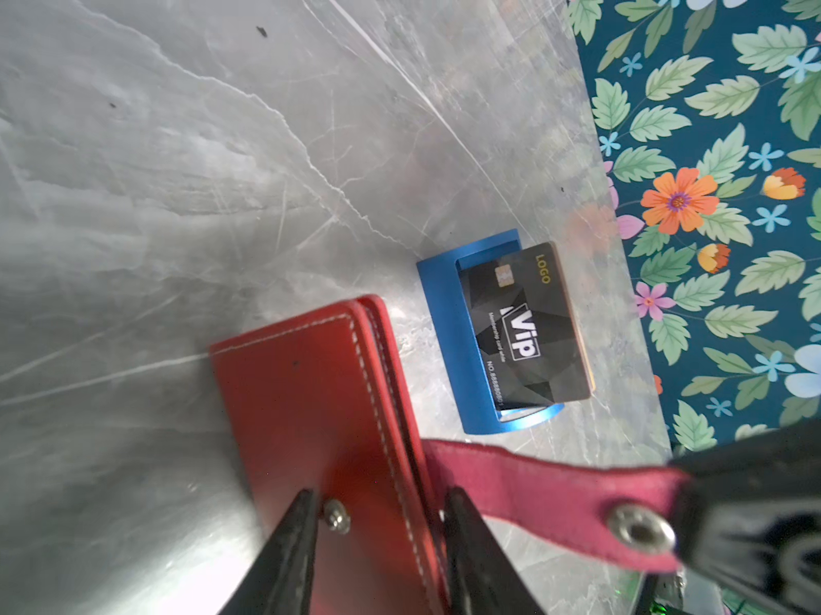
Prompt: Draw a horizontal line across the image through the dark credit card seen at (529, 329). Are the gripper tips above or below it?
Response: below

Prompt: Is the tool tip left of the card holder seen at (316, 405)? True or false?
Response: false

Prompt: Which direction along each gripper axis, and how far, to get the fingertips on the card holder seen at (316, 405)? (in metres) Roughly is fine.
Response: 0.02 metres left, 0.02 metres up, 0.02 metres forward

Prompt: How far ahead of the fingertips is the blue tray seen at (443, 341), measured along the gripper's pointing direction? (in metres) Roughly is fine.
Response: about 0.12 metres

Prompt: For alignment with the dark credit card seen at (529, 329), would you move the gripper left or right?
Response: right

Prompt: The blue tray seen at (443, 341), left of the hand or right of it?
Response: right

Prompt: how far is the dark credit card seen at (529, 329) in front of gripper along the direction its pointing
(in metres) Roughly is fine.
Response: about 0.11 metres

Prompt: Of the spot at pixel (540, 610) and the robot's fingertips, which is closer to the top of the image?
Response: the robot's fingertips

